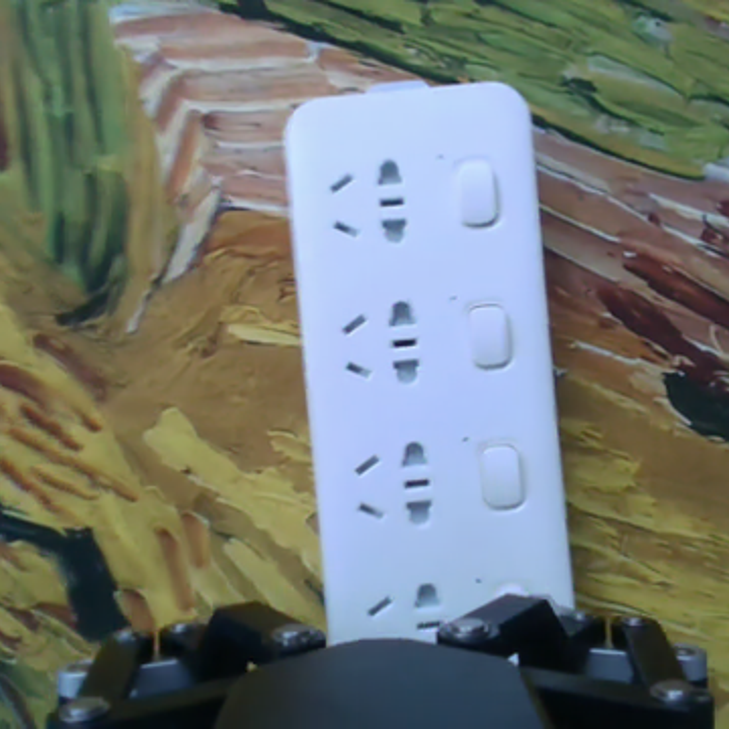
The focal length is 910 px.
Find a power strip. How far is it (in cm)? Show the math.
Position in the image: (412, 158)
Opposite edges: (306, 371), (548, 349)
Size in the image = sqrt((548 - 306)**2 + (371 - 349)**2) = 243 px
True size ~ 7.1 cm
Depth = focal length * true size / size in the image = 910 * 7.1 / 243 = 26.6 cm
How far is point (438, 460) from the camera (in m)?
0.264
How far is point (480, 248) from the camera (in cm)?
26.5
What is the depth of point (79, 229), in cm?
29.2
